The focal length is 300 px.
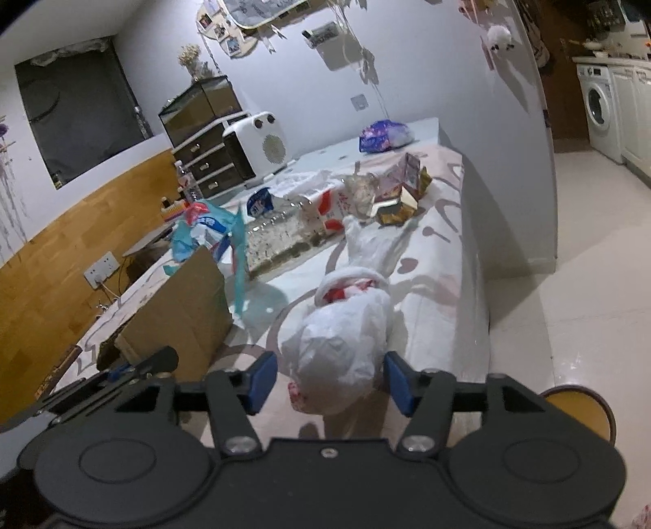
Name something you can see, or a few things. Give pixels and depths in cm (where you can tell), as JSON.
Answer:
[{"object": "knotted white plastic bag", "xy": [346, 333]}, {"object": "blue packet", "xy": [385, 136], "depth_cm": 65.5}, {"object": "tiled floor", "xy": [570, 265], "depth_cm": 108.8}, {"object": "red label", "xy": [327, 201], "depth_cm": 35.6}]

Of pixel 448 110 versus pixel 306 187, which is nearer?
pixel 306 187

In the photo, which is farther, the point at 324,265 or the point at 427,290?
the point at 324,265

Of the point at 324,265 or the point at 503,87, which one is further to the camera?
the point at 503,87

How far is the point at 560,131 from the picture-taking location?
213.6cm

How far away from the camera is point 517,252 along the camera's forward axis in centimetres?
114.5

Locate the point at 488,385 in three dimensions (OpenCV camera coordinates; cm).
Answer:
(4.8, 3.2, 8.0)

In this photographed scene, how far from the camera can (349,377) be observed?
12.4 cm

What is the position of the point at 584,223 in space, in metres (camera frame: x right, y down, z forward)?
(1.417, -0.337, 1.243)

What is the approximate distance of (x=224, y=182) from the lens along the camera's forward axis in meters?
1.144

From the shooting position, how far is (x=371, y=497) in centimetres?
4.2

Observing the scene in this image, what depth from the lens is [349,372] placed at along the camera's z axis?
4.88 inches

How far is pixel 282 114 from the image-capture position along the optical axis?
1.121 meters

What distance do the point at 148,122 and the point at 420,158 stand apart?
158.3 cm

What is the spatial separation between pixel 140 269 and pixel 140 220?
246 millimetres

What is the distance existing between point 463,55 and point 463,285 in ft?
3.222

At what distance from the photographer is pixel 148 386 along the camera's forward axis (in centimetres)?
7.9

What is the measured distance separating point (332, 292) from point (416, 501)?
13.6cm
